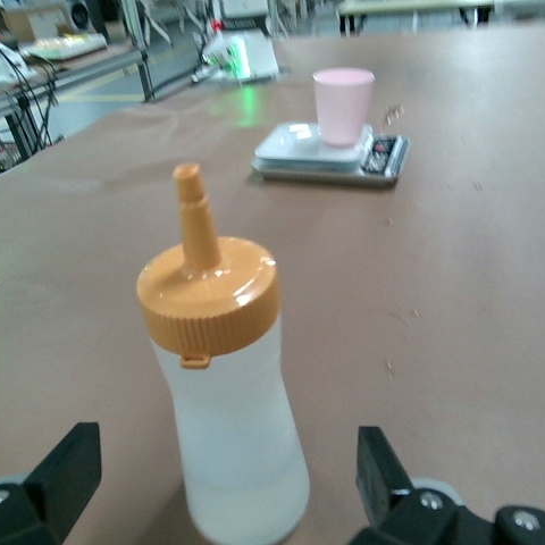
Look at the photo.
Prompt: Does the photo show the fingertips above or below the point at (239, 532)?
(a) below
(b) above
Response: b

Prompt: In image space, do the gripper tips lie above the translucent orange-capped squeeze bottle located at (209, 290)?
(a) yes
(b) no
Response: b

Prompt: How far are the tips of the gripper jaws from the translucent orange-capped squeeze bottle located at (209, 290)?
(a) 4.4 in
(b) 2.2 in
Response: b

